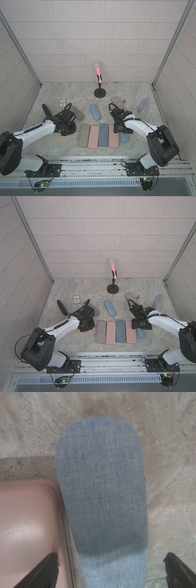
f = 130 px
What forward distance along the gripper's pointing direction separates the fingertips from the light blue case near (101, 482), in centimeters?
1.1
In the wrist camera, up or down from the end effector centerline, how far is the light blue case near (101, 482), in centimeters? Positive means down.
-5.2
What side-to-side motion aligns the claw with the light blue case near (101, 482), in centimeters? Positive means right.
-0.7
